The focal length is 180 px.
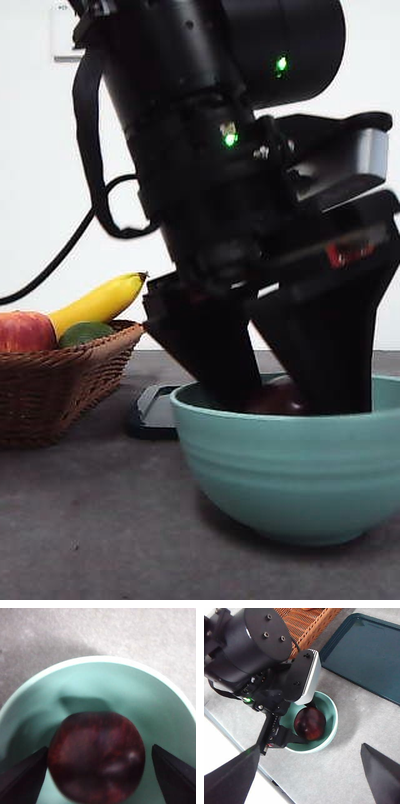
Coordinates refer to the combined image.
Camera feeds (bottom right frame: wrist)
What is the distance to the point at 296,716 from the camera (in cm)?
33.1

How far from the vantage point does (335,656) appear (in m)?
0.424

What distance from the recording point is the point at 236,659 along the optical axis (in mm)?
172

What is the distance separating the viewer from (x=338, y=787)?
0.317 m

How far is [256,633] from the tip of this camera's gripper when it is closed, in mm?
108

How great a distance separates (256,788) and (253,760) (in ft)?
0.982

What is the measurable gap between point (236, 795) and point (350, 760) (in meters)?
0.267

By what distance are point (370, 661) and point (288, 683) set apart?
243mm

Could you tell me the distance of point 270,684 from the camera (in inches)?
9.10

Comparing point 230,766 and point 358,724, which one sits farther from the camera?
point 358,724

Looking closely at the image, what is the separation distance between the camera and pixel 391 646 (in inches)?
15.03

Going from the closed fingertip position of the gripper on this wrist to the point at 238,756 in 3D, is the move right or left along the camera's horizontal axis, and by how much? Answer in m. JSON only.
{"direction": "left", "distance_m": 0.042}

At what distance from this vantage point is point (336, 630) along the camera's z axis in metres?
0.453

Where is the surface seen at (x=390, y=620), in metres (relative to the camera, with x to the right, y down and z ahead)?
(0.201, -0.193, 0.409)

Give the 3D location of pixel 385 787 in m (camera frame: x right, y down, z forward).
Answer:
(0.041, 0.040, 0.089)

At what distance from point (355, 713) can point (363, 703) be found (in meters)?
0.027

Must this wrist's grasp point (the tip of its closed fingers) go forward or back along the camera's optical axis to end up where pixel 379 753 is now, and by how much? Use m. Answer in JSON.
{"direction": "back", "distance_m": 0.021}

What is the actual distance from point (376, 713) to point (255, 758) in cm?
28.4

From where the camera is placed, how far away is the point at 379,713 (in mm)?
341

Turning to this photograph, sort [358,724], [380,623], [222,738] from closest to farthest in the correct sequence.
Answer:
1. [358,724]
2. [380,623]
3. [222,738]

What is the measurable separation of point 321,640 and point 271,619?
0.310 meters

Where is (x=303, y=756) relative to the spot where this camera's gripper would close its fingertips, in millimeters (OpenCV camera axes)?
(-4, 70, 239)

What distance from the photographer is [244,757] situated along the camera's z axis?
0.338 ft

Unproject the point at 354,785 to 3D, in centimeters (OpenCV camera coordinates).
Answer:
(8.8, 13.5, 31.0)

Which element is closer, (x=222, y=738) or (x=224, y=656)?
(x=224, y=656)

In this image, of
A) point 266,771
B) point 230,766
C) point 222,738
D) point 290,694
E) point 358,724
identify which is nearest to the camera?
point 230,766

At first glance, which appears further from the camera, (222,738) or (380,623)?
(222,738)
